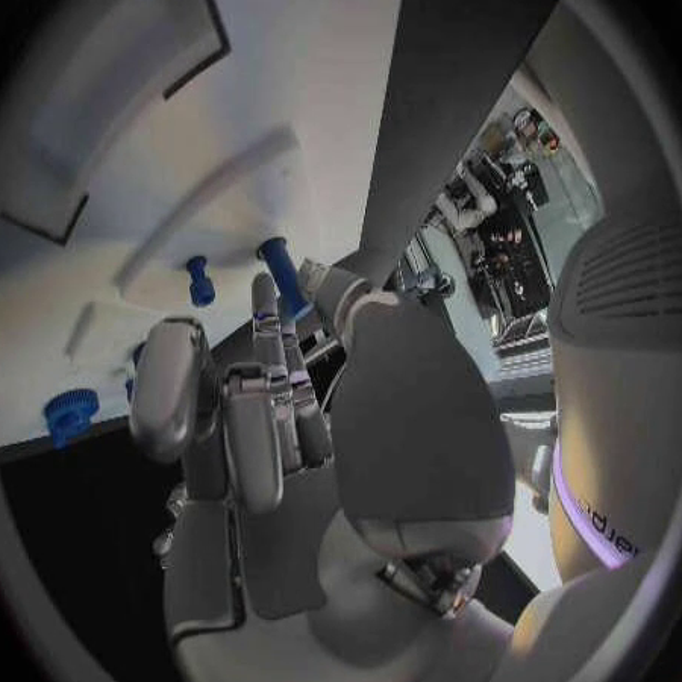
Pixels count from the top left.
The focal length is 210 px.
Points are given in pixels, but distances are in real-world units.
**How long would a straight line from the point at x=367, y=153 to the point at x=331, y=246 be?**
3.6 inches

**Is the point at x=337, y=132 further back in the scene than the point at x=331, y=246?**
no

**Could you figure out which of the point at x=475, y=312 and the point at x=270, y=152 is farther away?**
the point at x=475, y=312

**Depth reading at the point at x=367, y=153?**
4.3 inches

**Compute the norm of the vector from the point at x=337, y=132 to the point at x=475, y=312.**
133.1 inches

